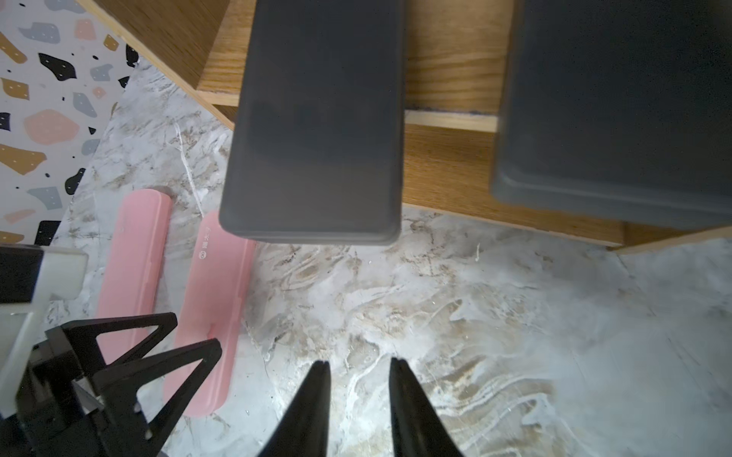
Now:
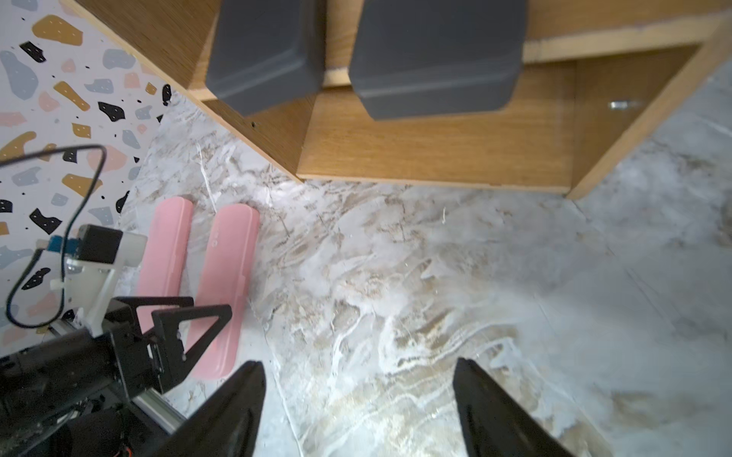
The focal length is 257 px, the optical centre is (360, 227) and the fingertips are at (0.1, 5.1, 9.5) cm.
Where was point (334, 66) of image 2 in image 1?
[425, 107]
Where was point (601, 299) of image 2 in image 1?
[640, 362]
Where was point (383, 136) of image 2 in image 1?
[414, 154]
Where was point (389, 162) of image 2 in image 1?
[421, 186]
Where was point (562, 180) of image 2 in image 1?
[614, 234]
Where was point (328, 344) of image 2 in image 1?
[341, 384]
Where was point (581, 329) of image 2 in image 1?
[618, 391]
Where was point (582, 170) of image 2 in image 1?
[640, 231]
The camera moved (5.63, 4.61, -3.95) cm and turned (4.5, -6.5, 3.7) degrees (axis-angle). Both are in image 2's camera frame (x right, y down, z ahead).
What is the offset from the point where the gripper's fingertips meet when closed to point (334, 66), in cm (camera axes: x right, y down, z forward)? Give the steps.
Match in image 1: (425, 107)
Lens distortion: small
With the camera's turn undone = (425, 107) rotated by (-4.5, 6.5, -3.7) degrees = (447, 122)
Disparity in x = 447 − 334 = 113 px
Pixels from centre = 447 − 360 = 87 px
Depth = (focal length × move right − pixels from centre × move ahead) ÷ disparity = (257 × 5.63 − 87 × (-3.95)) ÷ 113 = (1446.91 − (-343.65)) ÷ 113 = 1790.56 ÷ 113 = 15.8 cm
Right of the camera ≈ -1.6 cm
Down from the camera ≈ -9.2 cm
Offset = (right, down, depth) − fingertips = (-1.6, -9.2, 15.8) − (0.1, 5.1, 9.5) = (-1.7, -14.3, 6.3) cm
Is that point where the fingertips would close? no
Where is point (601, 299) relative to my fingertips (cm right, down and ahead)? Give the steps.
Match in image 1: (640, 362)
Lens distortion: small
With the camera's turn undone = (640, 362) rotated by (-4.5, 6.5, -3.7) degrees = (741, 389)
Disparity in x = 741 − 601 = 140 px
Pixels from centre = 741 − 360 = 381 px
Depth = (focal length × move right − pixels from centre × move ahead) ÷ disparity = (257 × 5.63 − 381 × (-3.95)) ÷ 140 = (1446.91 − (-1504.95)) ÷ 140 = 2951.86 ÷ 140 = 21.1 cm
Right of the camera ≈ 19.9 cm
Down from the camera ≈ 5.5 cm
Offset = (right, down, depth) − fingertips = (19.9, 5.5, 21.1) − (0.1, 5.1, 9.5) = (19.8, 0.4, 11.6) cm
Is that point where the fingertips would close? no
